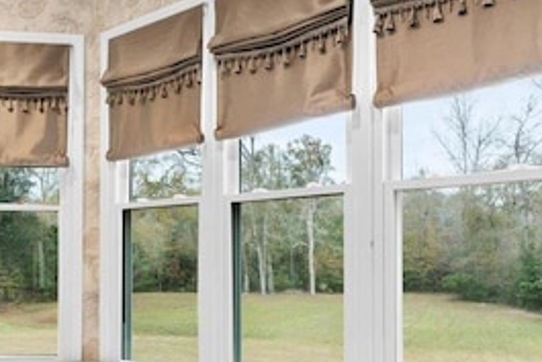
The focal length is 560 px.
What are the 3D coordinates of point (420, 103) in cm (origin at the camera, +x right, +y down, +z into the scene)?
(51, -26, 216)

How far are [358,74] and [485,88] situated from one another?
44 centimetres

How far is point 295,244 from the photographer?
93.8 inches

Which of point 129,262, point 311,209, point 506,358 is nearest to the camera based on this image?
point 506,358

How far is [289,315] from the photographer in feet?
7.74

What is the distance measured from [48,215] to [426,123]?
2010 mm

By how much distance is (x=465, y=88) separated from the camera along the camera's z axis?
197 centimetres

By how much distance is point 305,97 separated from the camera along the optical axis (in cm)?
229

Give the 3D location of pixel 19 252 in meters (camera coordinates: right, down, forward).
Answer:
(-1.40, 0.39, 2.92)

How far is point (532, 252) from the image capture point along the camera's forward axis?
1918 mm

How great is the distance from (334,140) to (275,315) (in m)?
0.78

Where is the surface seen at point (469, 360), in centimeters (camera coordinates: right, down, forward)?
(67, 63, 198)

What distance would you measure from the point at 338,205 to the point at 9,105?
73.2 inches

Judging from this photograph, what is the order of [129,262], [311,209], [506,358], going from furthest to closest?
[129,262] > [311,209] > [506,358]

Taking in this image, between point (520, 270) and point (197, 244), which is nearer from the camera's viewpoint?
point (520, 270)

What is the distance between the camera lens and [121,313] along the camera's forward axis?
9.24ft

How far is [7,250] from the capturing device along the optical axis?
2909 mm

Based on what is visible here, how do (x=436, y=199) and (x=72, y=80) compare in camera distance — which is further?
(x=72, y=80)

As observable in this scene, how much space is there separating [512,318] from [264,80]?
1.29 metres

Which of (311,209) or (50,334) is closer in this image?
(311,209)

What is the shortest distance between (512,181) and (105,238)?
1.90 m

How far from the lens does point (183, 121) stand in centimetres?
265

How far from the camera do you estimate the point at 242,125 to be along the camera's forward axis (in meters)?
2.45
